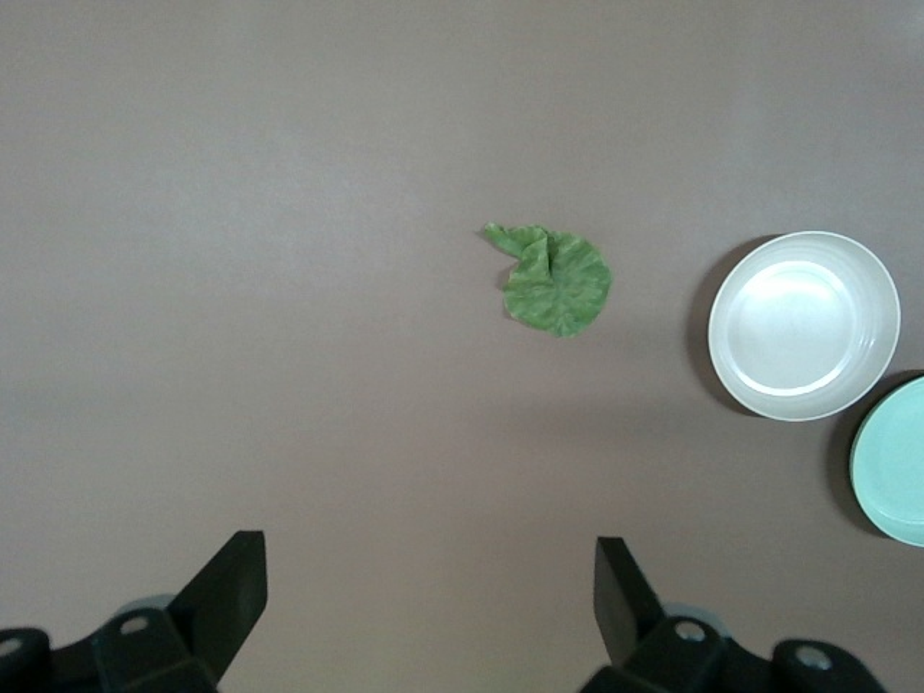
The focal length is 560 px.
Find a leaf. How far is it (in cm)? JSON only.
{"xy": [556, 292], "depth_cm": 58.6}
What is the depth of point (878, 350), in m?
0.584
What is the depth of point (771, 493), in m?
0.627
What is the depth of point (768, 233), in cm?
58.4
